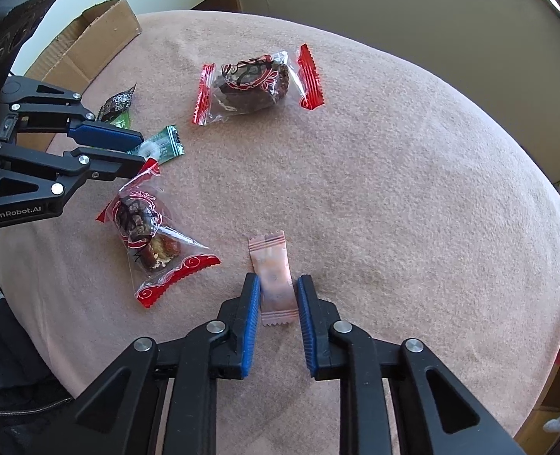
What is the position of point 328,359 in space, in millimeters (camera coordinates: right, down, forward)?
(15, 42, 66)

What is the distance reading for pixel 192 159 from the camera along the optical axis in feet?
0.466

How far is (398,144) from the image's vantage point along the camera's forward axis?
5.27 inches

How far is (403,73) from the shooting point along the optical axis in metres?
0.146

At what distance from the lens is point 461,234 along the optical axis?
4.75 inches

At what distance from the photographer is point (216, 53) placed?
0.161m

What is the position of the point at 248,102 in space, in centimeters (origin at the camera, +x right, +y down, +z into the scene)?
(-1.9, -7.6, 13.0)

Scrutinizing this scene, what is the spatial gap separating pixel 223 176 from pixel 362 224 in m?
0.086

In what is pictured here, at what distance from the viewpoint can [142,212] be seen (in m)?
0.104

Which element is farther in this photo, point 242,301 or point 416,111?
point 416,111

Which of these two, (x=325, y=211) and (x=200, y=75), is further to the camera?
(x=200, y=75)

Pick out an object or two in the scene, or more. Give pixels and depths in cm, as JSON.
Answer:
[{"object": "pink candy", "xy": [274, 279], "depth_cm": 12.1}]

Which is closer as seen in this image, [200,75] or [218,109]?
[218,109]

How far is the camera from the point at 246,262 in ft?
0.415

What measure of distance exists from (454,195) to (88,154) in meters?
0.228

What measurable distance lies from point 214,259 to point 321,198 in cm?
6.7

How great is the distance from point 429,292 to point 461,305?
30mm

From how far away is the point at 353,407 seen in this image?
4.4 cm
